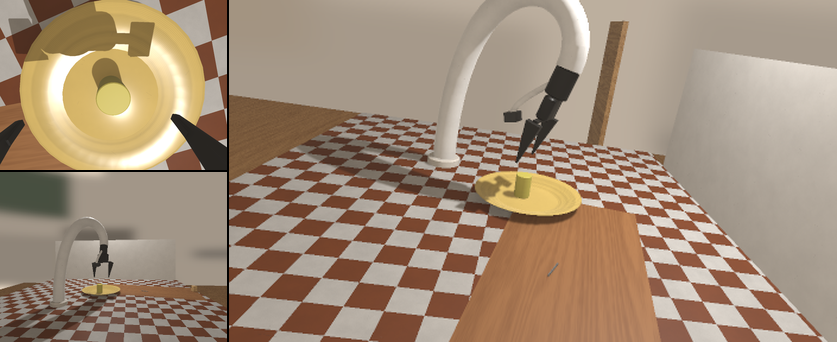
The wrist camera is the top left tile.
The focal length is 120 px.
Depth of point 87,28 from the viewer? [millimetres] around 156 millimetres
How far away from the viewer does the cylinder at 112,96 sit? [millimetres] around 130 millimetres
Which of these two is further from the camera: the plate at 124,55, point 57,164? point 57,164
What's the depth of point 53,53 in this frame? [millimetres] around 158 millimetres
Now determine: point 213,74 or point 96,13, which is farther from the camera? point 213,74
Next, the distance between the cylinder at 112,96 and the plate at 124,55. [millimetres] around 75 millimetres
